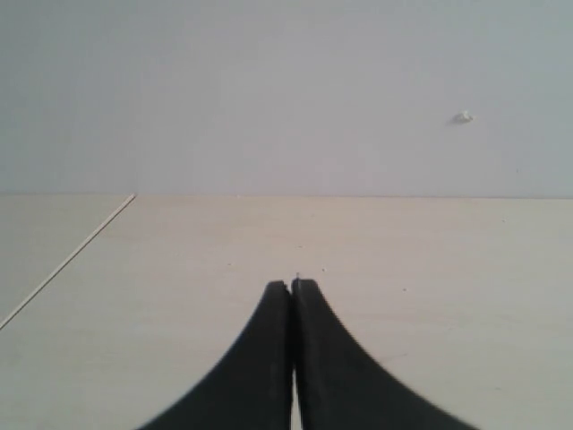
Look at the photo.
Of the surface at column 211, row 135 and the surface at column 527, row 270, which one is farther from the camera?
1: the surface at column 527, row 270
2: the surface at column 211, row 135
2
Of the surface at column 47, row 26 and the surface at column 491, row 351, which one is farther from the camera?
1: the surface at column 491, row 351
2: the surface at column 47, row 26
2
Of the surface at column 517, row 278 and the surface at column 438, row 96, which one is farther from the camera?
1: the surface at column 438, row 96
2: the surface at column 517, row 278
1
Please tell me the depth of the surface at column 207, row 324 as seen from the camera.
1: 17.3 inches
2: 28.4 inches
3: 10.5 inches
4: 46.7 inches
1
